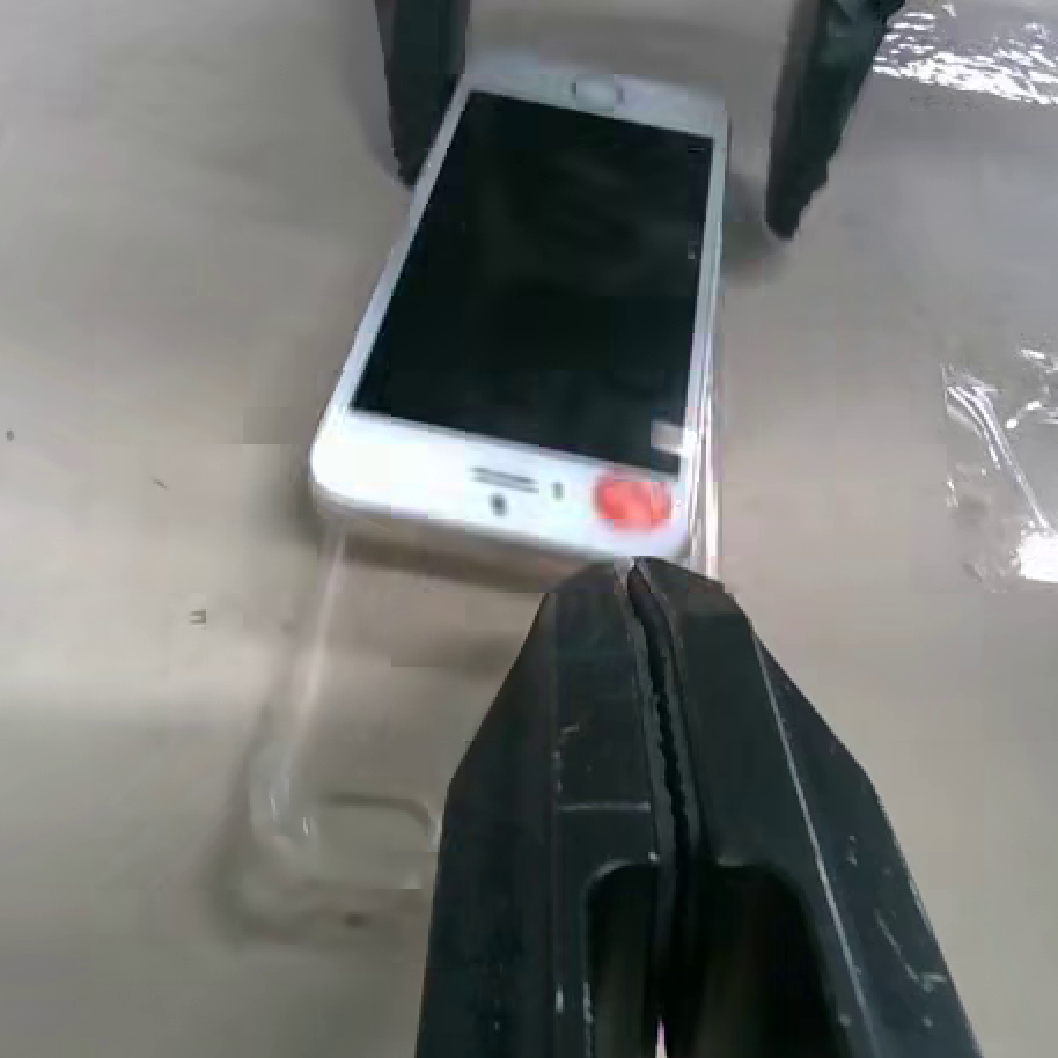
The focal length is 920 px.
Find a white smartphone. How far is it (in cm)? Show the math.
Location: (522, 387)
Edge pixels: (381, 282), (711, 344)
Apparent size = √((711 − 381)² + (344 − 282)²) = 336 px
True size ≈ 5.4 cm
Distance = focal length × true size / apparent size = 920 × 5.4 / 336 = 14.8 cm
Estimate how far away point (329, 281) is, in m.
0.16
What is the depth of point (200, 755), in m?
0.12
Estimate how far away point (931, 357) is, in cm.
17.1
